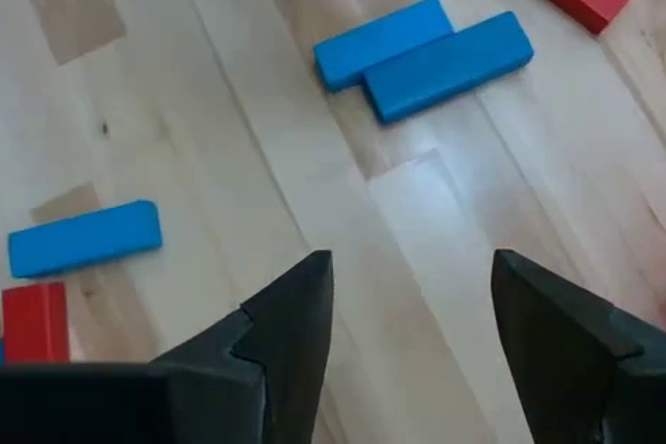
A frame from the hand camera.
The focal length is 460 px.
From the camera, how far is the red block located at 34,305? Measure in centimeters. 23.1 cm.
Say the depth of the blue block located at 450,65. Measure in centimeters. The camera is 24.6 cm from the blue block located at 450,65.
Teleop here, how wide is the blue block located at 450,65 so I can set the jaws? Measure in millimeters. About 31 mm across.
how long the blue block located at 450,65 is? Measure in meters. About 0.091 m.
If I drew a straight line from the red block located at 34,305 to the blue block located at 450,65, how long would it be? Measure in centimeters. Looks like 24.9 cm.
